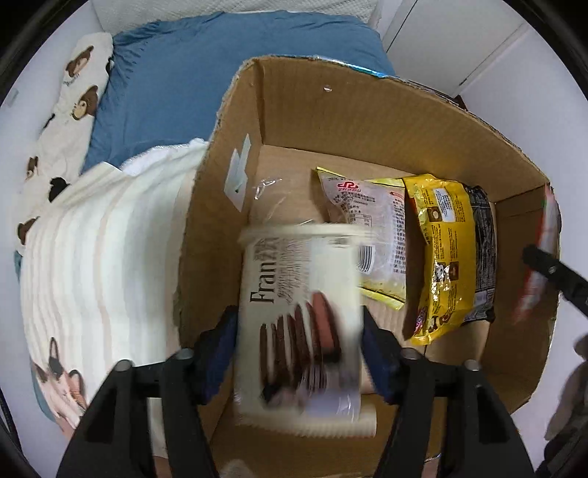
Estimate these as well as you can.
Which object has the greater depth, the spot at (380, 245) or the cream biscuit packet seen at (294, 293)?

The spot at (380, 245)

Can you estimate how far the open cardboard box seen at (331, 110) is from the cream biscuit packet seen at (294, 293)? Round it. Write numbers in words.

Thirteen centimetres

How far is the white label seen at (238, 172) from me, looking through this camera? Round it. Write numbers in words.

Fifteen centimetres

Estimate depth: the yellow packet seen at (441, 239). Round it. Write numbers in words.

Seventeen centimetres

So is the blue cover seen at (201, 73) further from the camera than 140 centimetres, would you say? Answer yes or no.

No

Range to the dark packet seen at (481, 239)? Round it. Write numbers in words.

Eighteen centimetres

